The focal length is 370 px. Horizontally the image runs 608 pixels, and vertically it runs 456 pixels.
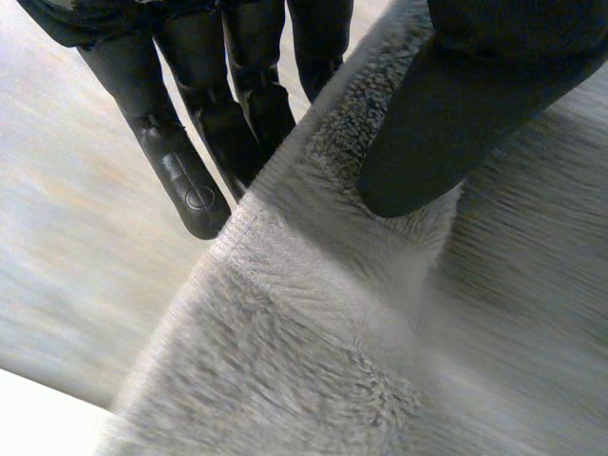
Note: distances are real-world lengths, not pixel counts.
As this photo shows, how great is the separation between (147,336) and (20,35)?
45.1 cm

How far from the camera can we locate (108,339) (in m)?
0.562

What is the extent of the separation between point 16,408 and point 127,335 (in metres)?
0.164

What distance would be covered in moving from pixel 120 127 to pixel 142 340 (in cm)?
32.0

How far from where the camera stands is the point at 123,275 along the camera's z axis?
1.820ft

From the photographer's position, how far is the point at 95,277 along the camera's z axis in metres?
0.547

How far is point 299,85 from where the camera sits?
574 mm

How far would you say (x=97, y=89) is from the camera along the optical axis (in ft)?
1.696

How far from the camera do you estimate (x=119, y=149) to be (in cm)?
53.2

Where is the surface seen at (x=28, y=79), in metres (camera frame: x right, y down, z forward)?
(-0.372, -0.205, 0.499)

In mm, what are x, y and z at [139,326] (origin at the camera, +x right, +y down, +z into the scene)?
(-254, 146, 569)

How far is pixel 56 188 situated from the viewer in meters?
0.522

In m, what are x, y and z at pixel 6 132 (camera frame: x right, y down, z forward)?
(-0.405, -0.134, 0.501)

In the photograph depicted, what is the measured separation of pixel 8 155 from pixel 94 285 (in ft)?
0.694

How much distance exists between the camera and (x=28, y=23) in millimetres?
491

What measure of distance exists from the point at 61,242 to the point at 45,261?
0.117ft

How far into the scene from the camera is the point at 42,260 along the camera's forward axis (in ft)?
1.739

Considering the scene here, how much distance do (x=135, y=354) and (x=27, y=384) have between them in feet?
0.487
